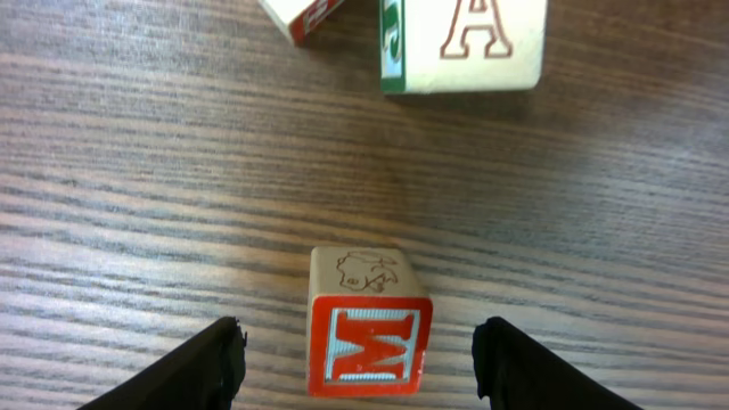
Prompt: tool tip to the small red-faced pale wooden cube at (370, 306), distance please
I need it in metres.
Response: 0.013

